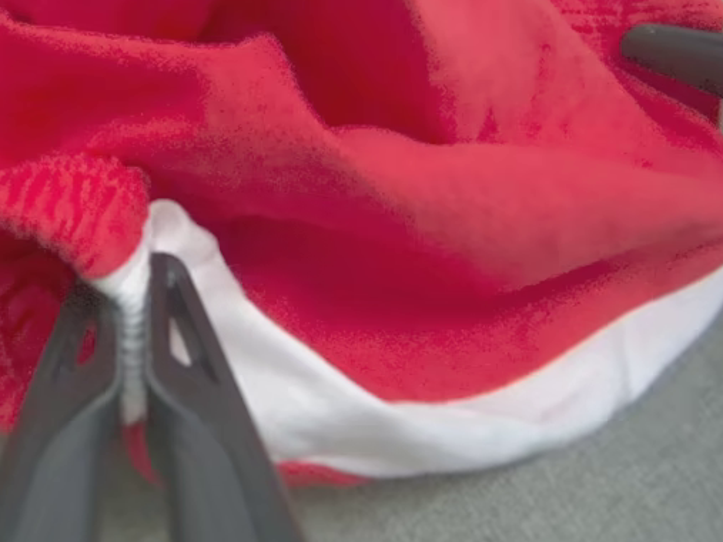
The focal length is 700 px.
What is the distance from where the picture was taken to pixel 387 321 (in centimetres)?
13.9

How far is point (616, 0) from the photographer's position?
227 millimetres

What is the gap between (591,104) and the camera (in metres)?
0.191

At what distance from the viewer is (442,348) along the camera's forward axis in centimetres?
14.6

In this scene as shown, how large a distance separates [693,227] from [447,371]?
0.268ft

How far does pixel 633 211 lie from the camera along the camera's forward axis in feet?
0.572

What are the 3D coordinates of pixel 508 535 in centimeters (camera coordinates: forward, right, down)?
(14.1, 2.5, 4.8)

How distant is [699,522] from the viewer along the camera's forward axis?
16.3 centimetres

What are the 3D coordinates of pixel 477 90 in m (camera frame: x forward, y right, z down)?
(0.153, 0.023, -0.037)

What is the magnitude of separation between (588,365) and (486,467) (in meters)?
0.036

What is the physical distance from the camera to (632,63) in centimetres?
22.2

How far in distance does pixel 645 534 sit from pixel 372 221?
83 millimetres

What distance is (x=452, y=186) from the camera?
0.136 metres

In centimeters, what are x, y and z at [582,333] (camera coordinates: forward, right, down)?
(17.2, 4.6, 1.3)

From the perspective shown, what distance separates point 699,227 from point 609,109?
1.37 inches

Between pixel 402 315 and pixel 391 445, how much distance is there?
0.024 metres

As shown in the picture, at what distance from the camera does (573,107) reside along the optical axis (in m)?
0.185
